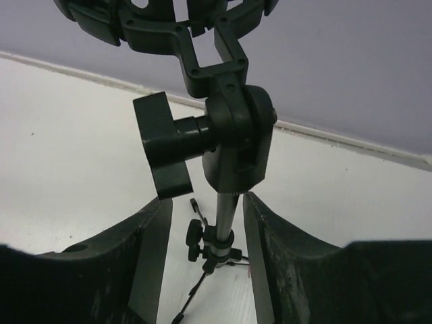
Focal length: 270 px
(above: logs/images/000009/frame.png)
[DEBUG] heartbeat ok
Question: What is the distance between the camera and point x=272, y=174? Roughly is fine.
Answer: I'd estimate 407 mm.

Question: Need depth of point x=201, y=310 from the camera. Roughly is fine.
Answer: Somewhere near 321 mm.

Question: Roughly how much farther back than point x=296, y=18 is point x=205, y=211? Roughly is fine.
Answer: The gap is 72 mm.

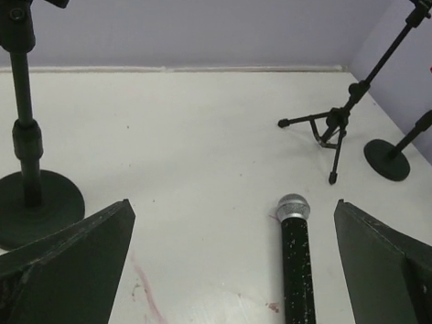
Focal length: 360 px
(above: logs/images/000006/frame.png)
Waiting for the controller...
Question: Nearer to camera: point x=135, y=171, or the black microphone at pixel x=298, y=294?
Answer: Looks like the black microphone at pixel x=298, y=294.

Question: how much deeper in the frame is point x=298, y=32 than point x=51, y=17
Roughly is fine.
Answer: Something like 246 mm.

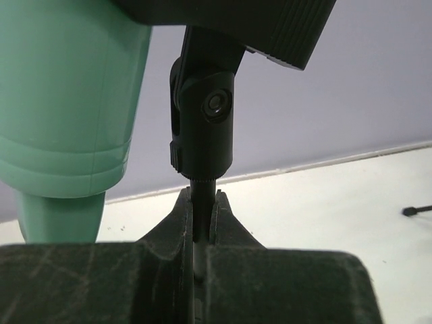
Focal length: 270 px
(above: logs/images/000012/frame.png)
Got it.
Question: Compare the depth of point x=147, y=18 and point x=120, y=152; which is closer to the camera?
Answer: Point x=147, y=18, it seems.

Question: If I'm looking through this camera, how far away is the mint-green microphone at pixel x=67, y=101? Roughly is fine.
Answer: Roughly 74 mm.

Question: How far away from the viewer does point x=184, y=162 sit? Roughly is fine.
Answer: About 100 mm from the camera.

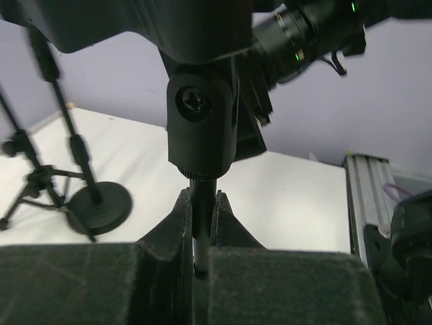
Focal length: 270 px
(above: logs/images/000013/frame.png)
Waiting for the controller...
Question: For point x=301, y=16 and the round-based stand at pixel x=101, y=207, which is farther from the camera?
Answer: That would be the round-based stand at pixel x=101, y=207.

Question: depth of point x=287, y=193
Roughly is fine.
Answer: Its depth is about 510 mm.

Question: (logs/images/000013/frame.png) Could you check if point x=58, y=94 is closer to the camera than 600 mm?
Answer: yes

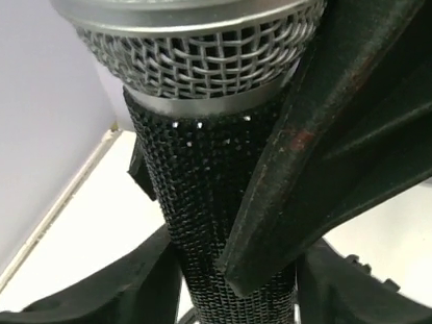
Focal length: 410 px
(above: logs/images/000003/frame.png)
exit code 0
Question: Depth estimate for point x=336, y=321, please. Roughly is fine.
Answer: It's 68 mm away.

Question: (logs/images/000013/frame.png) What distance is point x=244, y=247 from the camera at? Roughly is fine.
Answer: About 77 mm.

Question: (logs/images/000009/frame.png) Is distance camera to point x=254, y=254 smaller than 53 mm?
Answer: no

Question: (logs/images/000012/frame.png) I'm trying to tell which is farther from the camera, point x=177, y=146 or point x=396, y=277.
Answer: Point x=396, y=277 is the farther one.

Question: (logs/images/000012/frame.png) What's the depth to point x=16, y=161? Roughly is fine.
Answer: Point x=16, y=161 sits about 79 mm away.

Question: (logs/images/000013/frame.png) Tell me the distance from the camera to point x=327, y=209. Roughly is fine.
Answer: Around 484 mm.

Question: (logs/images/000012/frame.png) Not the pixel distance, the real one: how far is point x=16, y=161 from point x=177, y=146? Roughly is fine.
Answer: I'd say 50 mm.

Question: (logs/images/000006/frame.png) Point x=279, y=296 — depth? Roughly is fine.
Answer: That's 473 mm.

